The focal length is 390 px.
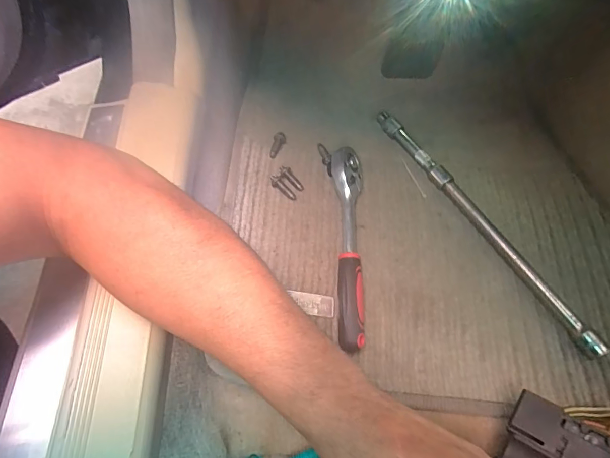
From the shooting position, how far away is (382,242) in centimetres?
45.9

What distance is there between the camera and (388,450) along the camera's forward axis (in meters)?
0.22

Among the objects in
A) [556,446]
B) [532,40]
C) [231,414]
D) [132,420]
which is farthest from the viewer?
[532,40]

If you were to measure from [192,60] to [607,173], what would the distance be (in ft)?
1.68

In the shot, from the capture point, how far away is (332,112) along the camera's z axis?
56.6cm

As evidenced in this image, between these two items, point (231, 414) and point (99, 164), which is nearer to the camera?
point (99, 164)

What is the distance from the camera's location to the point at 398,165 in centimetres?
52.6

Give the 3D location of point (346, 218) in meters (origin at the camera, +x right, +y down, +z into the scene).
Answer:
(0.046, -0.012, 0.446)

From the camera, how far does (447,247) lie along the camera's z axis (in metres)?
0.46

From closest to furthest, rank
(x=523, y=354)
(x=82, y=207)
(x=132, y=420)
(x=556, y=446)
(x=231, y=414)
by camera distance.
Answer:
(x=82, y=207)
(x=132, y=420)
(x=556, y=446)
(x=231, y=414)
(x=523, y=354)

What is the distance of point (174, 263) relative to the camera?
23.5 cm

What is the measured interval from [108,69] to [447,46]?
0.47 metres

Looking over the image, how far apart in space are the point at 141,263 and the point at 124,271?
0.042 ft

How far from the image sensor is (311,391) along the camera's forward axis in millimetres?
228

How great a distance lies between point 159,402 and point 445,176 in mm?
404

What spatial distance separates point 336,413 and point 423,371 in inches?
7.88

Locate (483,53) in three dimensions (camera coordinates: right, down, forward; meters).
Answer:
(0.262, -0.257, 0.590)

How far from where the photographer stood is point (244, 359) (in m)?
0.23

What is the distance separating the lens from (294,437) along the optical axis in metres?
0.37

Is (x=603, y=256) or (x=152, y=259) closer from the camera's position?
(x=152, y=259)

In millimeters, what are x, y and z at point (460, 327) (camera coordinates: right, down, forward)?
(164, 104, 420)

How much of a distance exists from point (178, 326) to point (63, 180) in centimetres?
11.2

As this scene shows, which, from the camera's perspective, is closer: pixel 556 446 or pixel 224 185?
pixel 556 446
